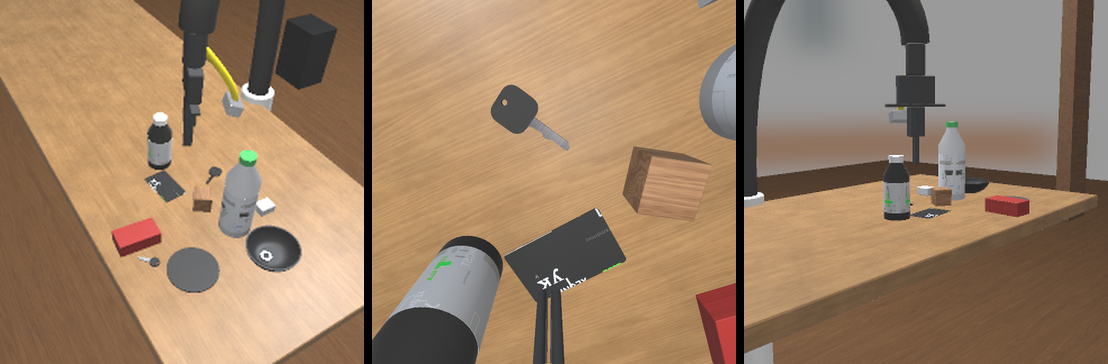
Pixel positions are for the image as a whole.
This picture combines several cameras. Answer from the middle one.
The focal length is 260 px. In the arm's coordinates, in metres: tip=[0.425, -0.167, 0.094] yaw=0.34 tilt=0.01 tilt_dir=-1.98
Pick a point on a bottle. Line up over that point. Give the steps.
Bottle: pixel (443, 308)
Going straight down, the gripper lands at: (550, 208)
Offset right in the picture ≈ -0.056 m
Offset up in the picture ≈ -0.026 m
Picture right, in the arm's axes = (cos(yaw), sin(yaw)) = (cos(0.34), sin(0.34)) = (0.943, 0.333)
Picture up, in the arm's axes = (-sin(yaw), cos(yaw)) = (-0.333, 0.943)
Move = offset right · picture right + offset up · picture up = -0.056 · (0.943, 0.333) + (-0.026) · (-0.333, 0.943) = (-0.044, -0.043) m
Goal = tip + move = (0.425, -0.167) + (-0.044, -0.043) = (0.381, -0.210) m
Distance to move = √((-0.044)² + (-0.043)²) = 0.062 m
Lined up before the move (within 0.02 m)? 0.062 ≥ 0.02, so no
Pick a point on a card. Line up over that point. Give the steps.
Card: pixel (566, 254)
Going straight down, the gripper lands at: (550, 208)
Offset right in the picture ≈ 0.012 m
Offset up in the picture ≈ -0.040 m
Picture right, in the arm's axes = (cos(yaw), sin(yaw)) = (cos(0.34), sin(0.34)) = (0.943, 0.333)
Picture up, in the arm's axes = (-sin(yaw), cos(yaw)) = (-0.333, 0.943)
Move = offset right · picture right + offset up · picture up = 0.012 · (0.943, 0.333) + (-0.040) · (-0.333, 0.943) = (0.025, -0.034) m
Goal = tip + move = (0.425, -0.167) + (0.025, -0.034) = (0.450, -0.201) m
Distance to move = √(0.025² + (-0.034)²) = 0.042 m
Lined up before the move (within 0.02 m)? 0.042 ≥ 0.02, so no
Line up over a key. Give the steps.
Key: pixel (521, 114)
Going straight down, the gripper lands at: (550, 208)
Offset right in the picture ≈ -0.020 m
Offset up in the picture ≈ 0.069 m
Picture right, in the arm's axes = (cos(yaw), sin(yaw)) = (cos(0.34), sin(0.34)) = (0.943, 0.333)
Picture up, in the arm's axes = (-sin(yaw), cos(yaw)) = (-0.333, 0.943)
Move = offset right · picture right + offset up · picture up = -0.020 · (0.943, 0.333) + 0.069 · (-0.333, 0.943) = (-0.042, 0.058) m
Goal = tip + move = (0.425, -0.167) + (-0.042, 0.058) = (0.383, -0.109) m
Distance to move = √((-0.042)² + 0.058²) = 0.072 m
Lined up before the move (within 0.02 m)? 0.072 ≥ 0.02, so no
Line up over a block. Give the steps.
Block: pixel (665, 183)
Going straight down, the gripper lands at: (550, 208)
Offset right in the picture ≈ 0.068 m
Offset up in the picture ≈ 0.031 m
Picture right, in the arm's axes = (cos(yaw), sin(yaw)) = (cos(0.34), sin(0.34)) = (0.943, 0.333)
Picture up, in the arm's axes = (-sin(yaw), cos(yaw)) = (-0.333, 0.943)
Move = offset right · picture right + offset up · picture up = 0.068 · (0.943, 0.333) + 0.031 · (-0.333, 0.943) = (0.054, 0.052) m
Goal = tip + move = (0.425, -0.167) + (0.054, 0.052) = (0.479, -0.115) m
Distance to move = √(0.054² + 0.052²) = 0.075 m
Lined up before the move (within 0.02 m)? 0.075 ≥ 0.02, so no
